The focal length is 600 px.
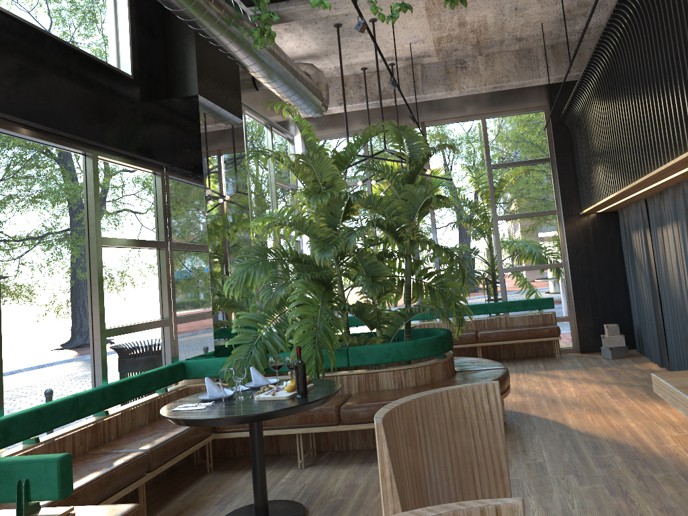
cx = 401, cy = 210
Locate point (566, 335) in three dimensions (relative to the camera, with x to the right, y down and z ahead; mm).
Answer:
(2503, 1889, 8992)

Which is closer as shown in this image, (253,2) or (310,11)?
(253,2)

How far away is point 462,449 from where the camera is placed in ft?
4.99

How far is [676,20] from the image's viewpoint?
4112 mm

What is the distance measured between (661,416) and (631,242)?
130 inches

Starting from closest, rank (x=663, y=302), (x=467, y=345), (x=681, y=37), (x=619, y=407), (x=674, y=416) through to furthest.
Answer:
(x=681, y=37) < (x=674, y=416) < (x=619, y=407) < (x=663, y=302) < (x=467, y=345)

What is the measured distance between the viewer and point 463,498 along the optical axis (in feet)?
4.90

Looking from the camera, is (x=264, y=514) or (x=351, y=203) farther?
(x=351, y=203)

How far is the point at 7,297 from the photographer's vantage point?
369 centimetres

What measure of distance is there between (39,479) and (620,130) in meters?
5.53

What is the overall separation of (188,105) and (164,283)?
167cm

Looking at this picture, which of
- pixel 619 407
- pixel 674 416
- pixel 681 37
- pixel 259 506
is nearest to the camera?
pixel 259 506

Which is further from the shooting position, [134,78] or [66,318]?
[134,78]

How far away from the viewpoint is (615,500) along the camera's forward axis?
11.3 ft

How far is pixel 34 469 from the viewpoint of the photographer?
2337 millimetres

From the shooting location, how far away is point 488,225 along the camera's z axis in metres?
9.31

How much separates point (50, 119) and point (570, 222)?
22.8ft

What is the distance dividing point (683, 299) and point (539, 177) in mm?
3566

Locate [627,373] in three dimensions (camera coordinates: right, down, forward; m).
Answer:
(2.66, 1.91, 7.01)

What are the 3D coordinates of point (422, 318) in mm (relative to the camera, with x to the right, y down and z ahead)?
(341, 1654, 9150)

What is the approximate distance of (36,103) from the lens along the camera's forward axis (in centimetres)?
392

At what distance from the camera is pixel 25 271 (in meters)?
3.86

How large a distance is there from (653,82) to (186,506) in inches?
184
